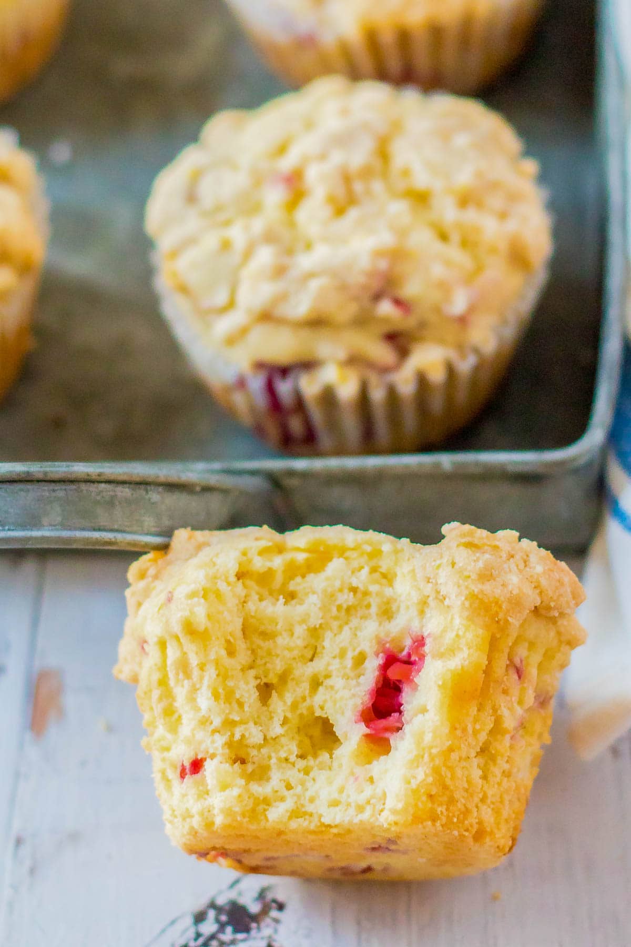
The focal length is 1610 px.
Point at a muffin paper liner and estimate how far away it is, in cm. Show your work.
Position in the image: (356, 390)
Opposite edges: (211, 390), (495, 388)
Apparent size = √((495 − 211)² + (390 − 388)²) = 284 px
True size ≈ 5.4 cm
Distance from the camera = focal length × true size ÷ apparent size = 1610 × 5.4 ÷ 284 = 30.6 cm
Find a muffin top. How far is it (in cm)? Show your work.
Position in the image: (351, 227)
Opposite edges: (155, 239), (547, 216)
Apparent size = √((547 − 155)² + (239 − 216)²) = 393 px
True size ≈ 7.4 cm
Distance from the camera = focal length × true size ÷ apparent size = 1610 × 7.4 ÷ 393 = 30.3 cm
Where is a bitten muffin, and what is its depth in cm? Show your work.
Position in the image: (345, 694)
Opposite edges: (137, 698), (553, 691)
Apparent size = √((553 − 137)² + (698 − 691)²) = 416 px
True size ≈ 6.2 cm
Distance from the camera = focal length × true size ÷ apparent size = 1610 × 6.2 ÷ 416 = 24.0 cm
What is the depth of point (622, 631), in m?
0.277
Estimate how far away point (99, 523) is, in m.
0.248
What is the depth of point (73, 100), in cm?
37.1
